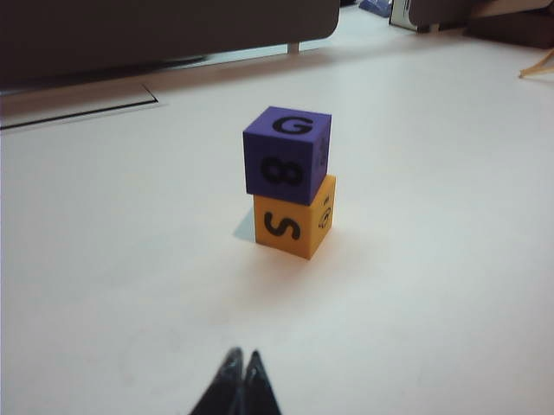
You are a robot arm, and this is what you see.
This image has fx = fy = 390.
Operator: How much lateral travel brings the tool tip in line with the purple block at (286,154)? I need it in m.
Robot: Right: 0.009 metres
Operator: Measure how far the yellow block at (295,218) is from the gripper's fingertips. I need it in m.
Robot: About 0.206 metres
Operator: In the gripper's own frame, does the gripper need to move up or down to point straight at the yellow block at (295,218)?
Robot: Down
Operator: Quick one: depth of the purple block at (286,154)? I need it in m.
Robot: About 0.270 metres
